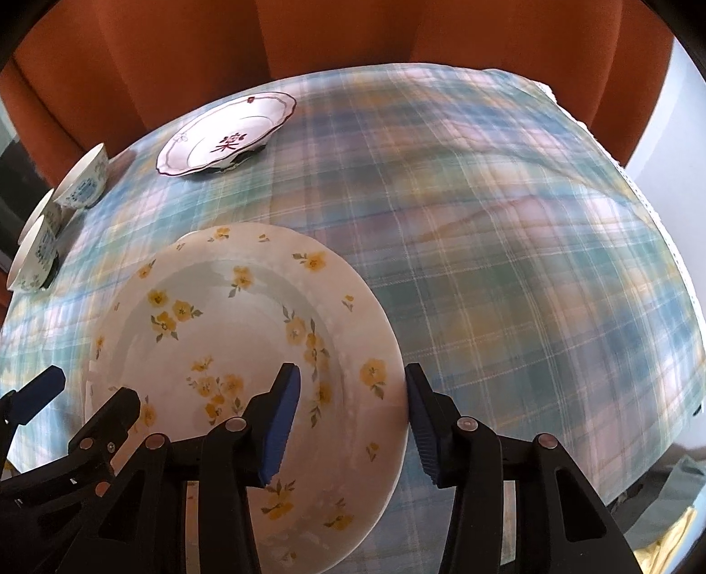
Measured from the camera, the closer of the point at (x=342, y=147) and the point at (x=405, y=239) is the point at (x=405, y=239).
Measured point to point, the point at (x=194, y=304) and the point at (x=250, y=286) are 4.2 centimetres apart.
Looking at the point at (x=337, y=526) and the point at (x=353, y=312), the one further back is the point at (x=353, y=312).
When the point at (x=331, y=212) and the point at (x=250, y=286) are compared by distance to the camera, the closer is the point at (x=250, y=286).
